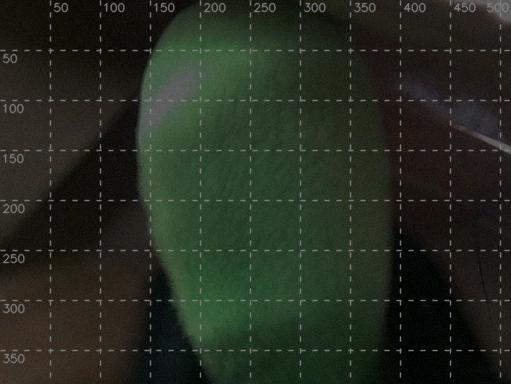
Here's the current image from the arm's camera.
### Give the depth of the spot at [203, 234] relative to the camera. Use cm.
5.9cm

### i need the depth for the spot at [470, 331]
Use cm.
6.6cm

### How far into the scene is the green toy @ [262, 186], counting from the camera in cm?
5.7cm

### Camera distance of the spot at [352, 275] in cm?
5.9cm

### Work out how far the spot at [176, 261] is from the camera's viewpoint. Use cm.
6.2cm

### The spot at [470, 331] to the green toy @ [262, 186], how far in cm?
3.7cm

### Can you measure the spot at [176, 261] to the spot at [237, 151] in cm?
1.8cm

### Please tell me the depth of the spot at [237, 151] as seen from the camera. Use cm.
5.8cm

